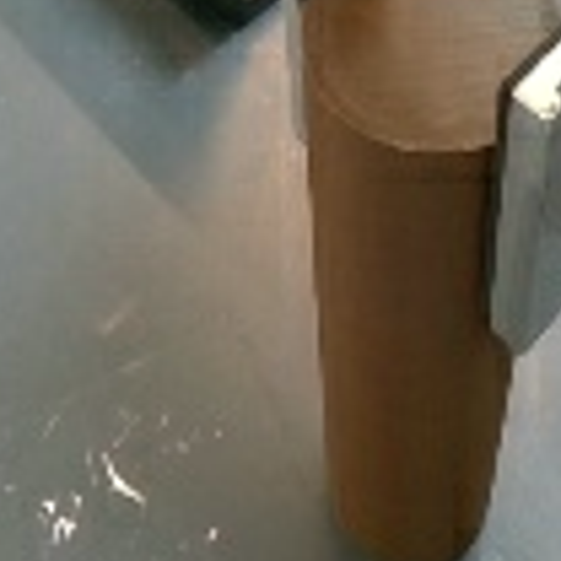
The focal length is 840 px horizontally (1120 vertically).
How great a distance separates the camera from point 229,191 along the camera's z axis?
0.252 meters

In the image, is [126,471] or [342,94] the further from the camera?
[126,471]

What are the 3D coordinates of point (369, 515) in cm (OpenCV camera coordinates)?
(2.0, 3.8, 18.1)

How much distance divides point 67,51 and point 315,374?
125 millimetres

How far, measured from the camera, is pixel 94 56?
0.930 ft

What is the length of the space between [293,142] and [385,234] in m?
0.135

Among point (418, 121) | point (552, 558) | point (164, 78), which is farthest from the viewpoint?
point (164, 78)

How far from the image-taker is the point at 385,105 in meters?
0.119

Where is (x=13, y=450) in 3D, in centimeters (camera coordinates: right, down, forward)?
(-6.5, 3.2, 21.7)

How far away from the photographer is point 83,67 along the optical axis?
0.282 meters

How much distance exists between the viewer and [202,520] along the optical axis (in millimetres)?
204

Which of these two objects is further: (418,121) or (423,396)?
(423,396)

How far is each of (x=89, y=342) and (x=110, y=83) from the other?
75 millimetres

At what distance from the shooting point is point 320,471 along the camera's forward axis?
20.7 centimetres

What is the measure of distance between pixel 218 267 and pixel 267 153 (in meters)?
0.034

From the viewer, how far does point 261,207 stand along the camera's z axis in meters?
0.248

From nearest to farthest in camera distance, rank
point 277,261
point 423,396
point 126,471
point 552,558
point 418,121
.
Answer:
point 418,121 < point 423,396 < point 552,558 < point 126,471 < point 277,261

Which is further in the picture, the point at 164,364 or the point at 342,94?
the point at 164,364

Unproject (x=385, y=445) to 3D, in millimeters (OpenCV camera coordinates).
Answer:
(20, 24, 161)

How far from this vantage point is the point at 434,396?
5.86 inches

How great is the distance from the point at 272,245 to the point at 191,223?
0.079 ft

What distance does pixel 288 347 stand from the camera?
225 mm

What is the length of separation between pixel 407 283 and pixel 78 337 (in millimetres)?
124
